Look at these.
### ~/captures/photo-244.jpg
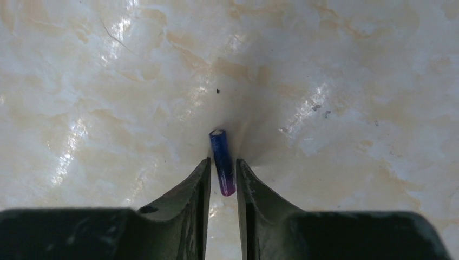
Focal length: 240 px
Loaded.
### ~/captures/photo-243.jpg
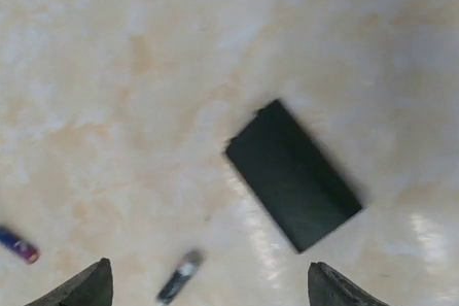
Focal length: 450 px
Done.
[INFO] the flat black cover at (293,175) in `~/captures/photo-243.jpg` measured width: 4 cm
